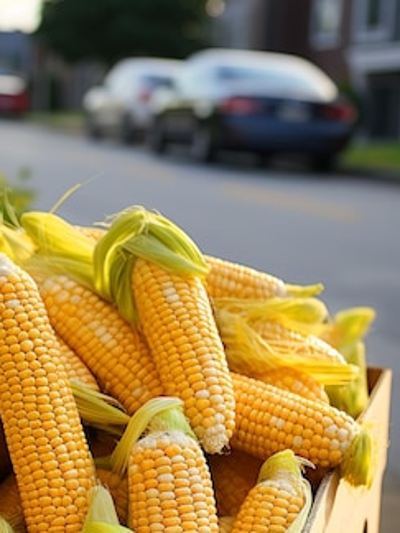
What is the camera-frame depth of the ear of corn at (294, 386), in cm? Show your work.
Opposite edges: (247, 374), (329, 404)
Real size parallel to the image plane: about 14.3 cm
Size in pixels = sqrt((329 - 247)^2 + (404 - 374)^2) = 87 px
Focal length: about 1390 px
Distance from the camera = focal length * real size / size in pixels = 1390 * 14.3 / 87 = 228.5 cm
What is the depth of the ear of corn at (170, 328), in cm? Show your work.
Opposite edges: (106, 230), (235, 428)
Real size parallel to the image plane: about 36.7 cm
Size in pixels = sqrt((235 - 106)^2 + (428 - 230)^2) = 236 px
Distance from the camera = focal length * real size / size in pixels = 1390 * 36.7 / 236 = 216.2 cm
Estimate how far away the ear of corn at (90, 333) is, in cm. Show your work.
Opposite edges: (34, 271), (143, 403)
Real size parallel to the image plane: about 27.2 cm
Size in pixels = sqrt((143 - 34)^2 + (403 - 271)^2) = 171 px
Distance from the camera = focal length * real size / size in pixels = 1390 * 27.2 / 171 = 221.1 cm
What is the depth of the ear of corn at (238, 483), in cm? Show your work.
Opposite edges: (231, 450), (231, 517)
Real size parallel to the image plane: about 10.5 cm
Size in pixels = 517 - 450 = 67 px
Distance from the camera = focal length * real size / size in pixels = 1390 * 10.5 / 67 = 217.8 cm
